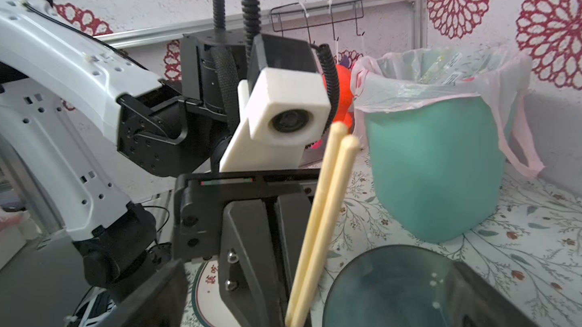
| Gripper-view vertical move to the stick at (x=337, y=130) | up |
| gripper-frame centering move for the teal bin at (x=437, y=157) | 0.17 m right, then 0.12 m down |
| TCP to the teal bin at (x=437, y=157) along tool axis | 0.26 m |
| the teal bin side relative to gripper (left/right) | right |
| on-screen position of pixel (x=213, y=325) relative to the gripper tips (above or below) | below |
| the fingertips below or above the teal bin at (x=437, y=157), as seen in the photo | below |
